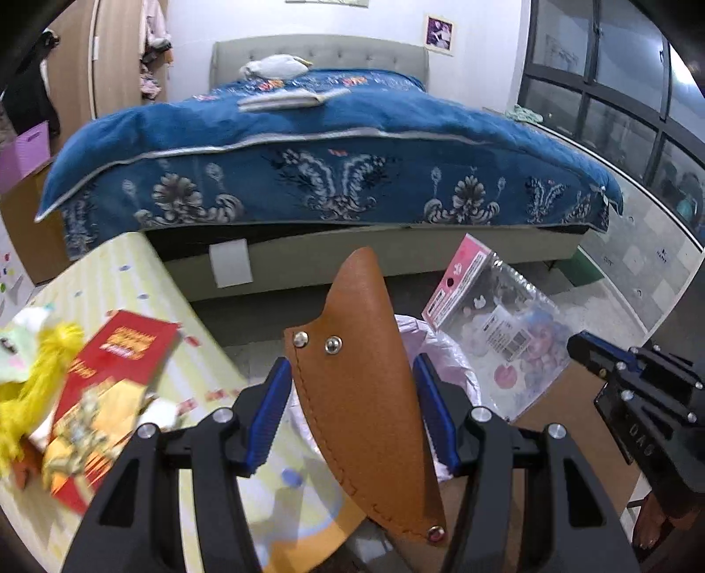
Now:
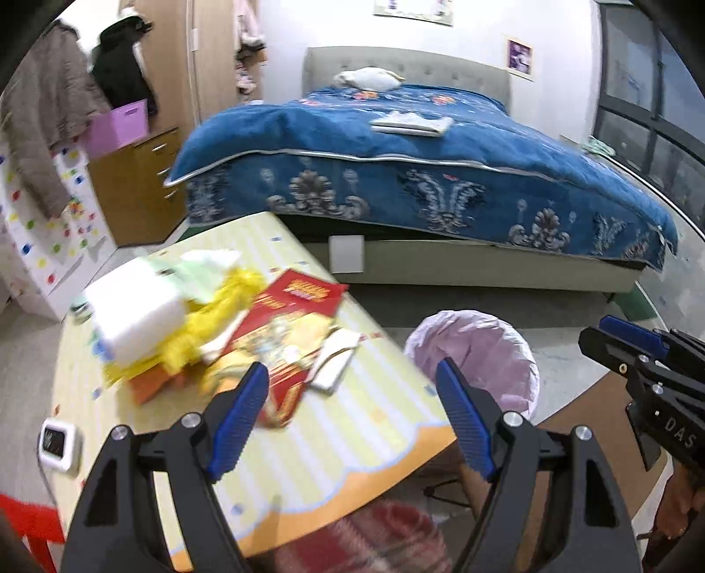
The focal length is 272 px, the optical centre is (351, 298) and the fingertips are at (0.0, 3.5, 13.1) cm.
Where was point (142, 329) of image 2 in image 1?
out of view
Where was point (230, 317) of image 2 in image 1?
[51, 392]
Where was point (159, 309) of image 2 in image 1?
out of view
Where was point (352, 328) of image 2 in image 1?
[177, 391]
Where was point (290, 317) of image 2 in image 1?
[100, 388]
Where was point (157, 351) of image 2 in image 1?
out of view
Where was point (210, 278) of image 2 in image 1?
[31, 346]
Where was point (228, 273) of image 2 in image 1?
[42, 338]
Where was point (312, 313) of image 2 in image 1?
[122, 381]
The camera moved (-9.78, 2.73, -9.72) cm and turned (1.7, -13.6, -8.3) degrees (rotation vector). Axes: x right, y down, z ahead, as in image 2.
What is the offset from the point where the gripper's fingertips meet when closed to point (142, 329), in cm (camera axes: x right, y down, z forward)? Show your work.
Same point in image 1: out of view, so can't triangulate
Depth by eye ≈ 14.2 cm
Right of the camera ≈ -14.1 cm
Down from the camera ≈ 2.1 cm
Offset = (right, down, depth) - fingertips = (-14.1, 2.1, 14.2) - (0.0, 3.5, 13.1) = (-14.1, -1.4, 1.1) cm
Would the fingertips close on that exact spot? no
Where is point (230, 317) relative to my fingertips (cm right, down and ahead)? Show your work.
Same point in image 1: (51, 392)
Lens distortion: too large to triangulate
Depth by eye ≈ 25.0 cm
Right of the camera ≈ -12.0 cm
Down from the camera ≈ 1.9 cm
Offset = (right, down, depth) - fingertips = (-12.0, 1.9, 25.0) - (0.0, 3.5, 13.1) = (-12.0, -1.6, 11.9) cm
Would the fingertips close on that exact spot? no
